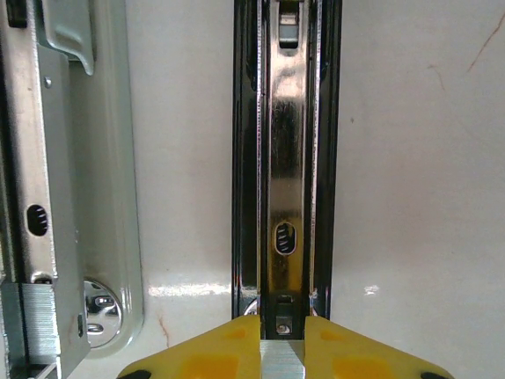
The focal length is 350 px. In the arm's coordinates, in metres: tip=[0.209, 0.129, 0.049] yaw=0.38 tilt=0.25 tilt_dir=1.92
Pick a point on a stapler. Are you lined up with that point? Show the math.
Stapler: pixel (284, 176)
Going straight down, the gripper lands at: (284, 323)
Gap right in the picture ~ -0.001 m
Gap up in the picture ~ 0.041 m
Picture right, in the arm's axes = (cos(yaw), sin(yaw)) = (cos(0.38), sin(0.38)) = (0.929, 0.371)
Picture up, in the arm's axes = (-sin(yaw), cos(yaw)) = (-0.371, 0.929)
Move = gap right * picture right + gap up * picture up = -0.001 * (0.929, 0.371) + 0.041 * (-0.371, 0.929) = (-0.016, 0.038) m
New position = tip + move = (0.209, 0.129) + (-0.016, 0.038) = (0.193, 0.167) m
Distance to move = sqrt((-0.016)**2 + 0.038**2) = 0.041 m
Lined up (within 0.02 m)? 0.041 >= 0.02, so no
